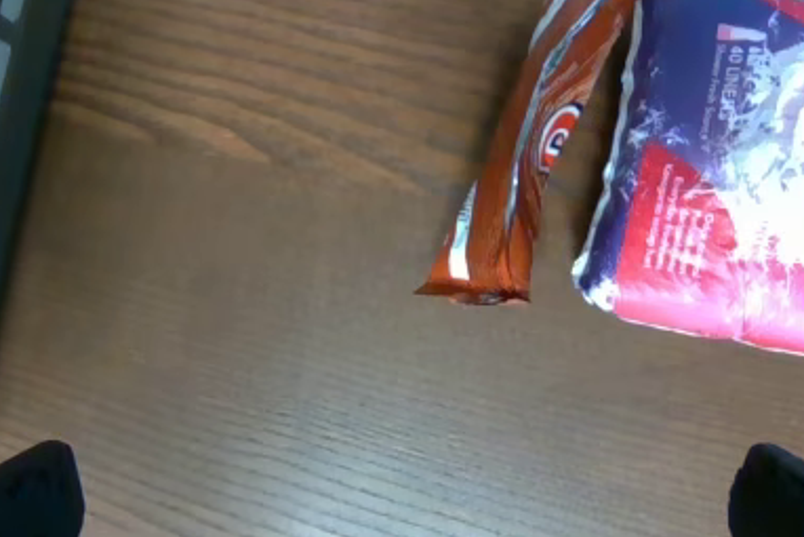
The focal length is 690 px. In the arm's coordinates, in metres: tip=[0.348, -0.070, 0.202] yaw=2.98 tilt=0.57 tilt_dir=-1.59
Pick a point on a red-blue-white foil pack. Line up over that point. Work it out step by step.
Red-blue-white foil pack: pixel (773, 241)
Where the gripper would land: (441, 368)
Offset right in the image ~ 0.118 m
Offset up in the image ~ 0.051 m
Image right, in the arm's axes = (cos(yaw), sin(yaw)) = (cos(2.98), sin(2.98)) = (-0.987, 0.161)
Image up, in the arm's axes = (-sin(yaw), cos(yaw)) = (-0.161, -0.987)
Move = offset right * image right + offset up * image up = 0.118 * (-0.987, 0.161) + 0.051 * (-0.161, -0.987) = (-0.125, -0.031) m
New position = tip + move = (0.348, -0.070) + (-0.125, -0.031) = (0.223, -0.101) m
Distance to move = sqrt((-0.125)**2 + (-0.031)**2) = 0.129 m
Lined up already (within 0.02 m)? 0.129 >= 0.02, so no
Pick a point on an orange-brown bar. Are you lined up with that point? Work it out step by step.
Orange-brown bar: pixel (478, 272)
Where the gripper would land: (441, 368)
Offset right in the image ~ 0.016 m
Offset up in the image ~ 0.041 m
Image right, in the arm's axes = (cos(yaw), sin(yaw)) = (cos(2.98), sin(2.98)) = (-0.987, 0.161)
Image up, in the arm's axes = (-sin(yaw), cos(yaw)) = (-0.161, -0.987)
Move = offset right * image right + offset up * image up = 0.016 * (-0.987, 0.161) + 0.041 * (-0.161, -0.987) = (-0.022, -0.038) m
New position = tip + move = (0.348, -0.070) + (-0.022, -0.038) = (0.326, -0.108) m
Distance to move = sqrt((-0.022)**2 + (-0.038)**2) = 0.044 m
Lined up (within 0.02 m)? 0.044 >= 0.02, so no
